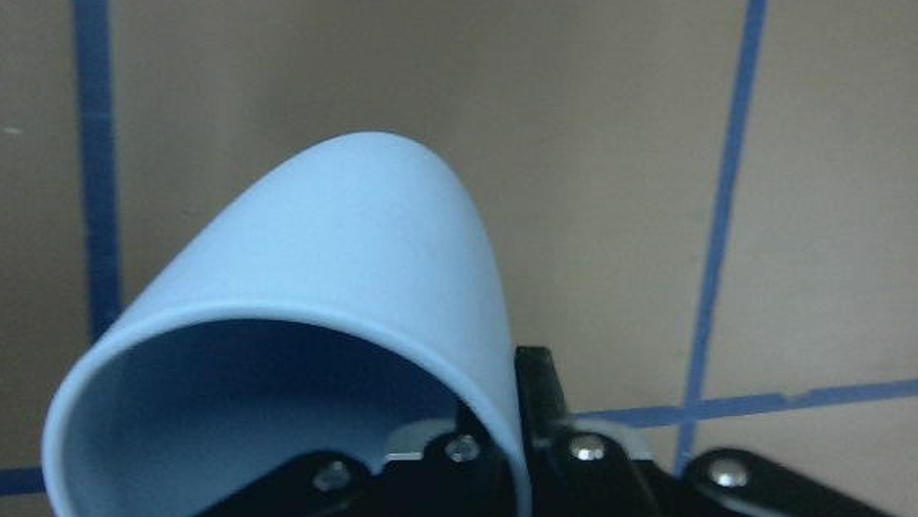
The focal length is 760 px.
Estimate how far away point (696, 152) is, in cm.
28.2
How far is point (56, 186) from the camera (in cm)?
23.5
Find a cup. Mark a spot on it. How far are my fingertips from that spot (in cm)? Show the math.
Where the fingertips would meet: at (505, 395), depth ~ 15.9 cm
Cup: at (330, 317), depth ~ 11.3 cm
Ahead = object depth - fingertip depth = 11.3 - 15.9 = -4.6 cm
Right of the fingertips ~ -2.9 cm
Down from the fingertips ~ -2.3 cm
Straight-line distance = sqrt(ahead**2 + right**2 + down**2) = sqrt((-4.6)**2 + (-2.9)**2 + (-2.3)**2) = 5.9 cm
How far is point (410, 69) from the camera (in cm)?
25.0
